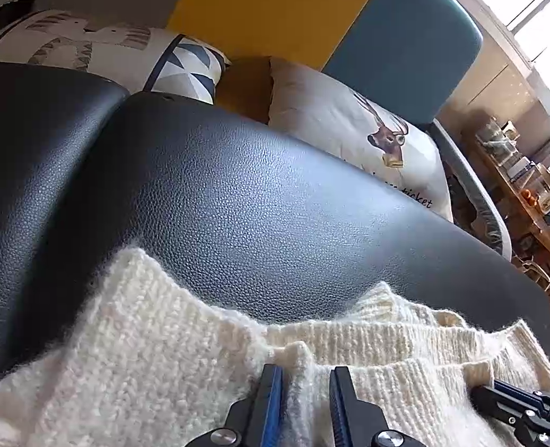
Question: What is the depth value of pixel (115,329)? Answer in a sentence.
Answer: Relative to the camera, pixel (115,329) sits at a depth of 11.3cm.

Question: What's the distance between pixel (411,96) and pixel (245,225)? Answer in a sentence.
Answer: The 3D distance between pixel (411,96) and pixel (245,225) comes to 81.1cm.

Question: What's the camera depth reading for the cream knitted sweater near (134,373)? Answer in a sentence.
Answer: From the viewpoint of this photo, the cream knitted sweater near (134,373) is 10.4cm away.

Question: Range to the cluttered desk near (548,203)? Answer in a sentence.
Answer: The camera is separated from the cluttered desk near (548,203) by 116.2cm.

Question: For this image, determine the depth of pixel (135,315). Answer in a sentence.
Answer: The range from the camera to pixel (135,315) is 12.0cm.

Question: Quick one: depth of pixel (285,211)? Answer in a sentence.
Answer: Pixel (285,211) appears at a camera distance of 22.9cm.

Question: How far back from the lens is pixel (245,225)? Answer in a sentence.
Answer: The range from the camera to pixel (245,225) is 20.3cm.

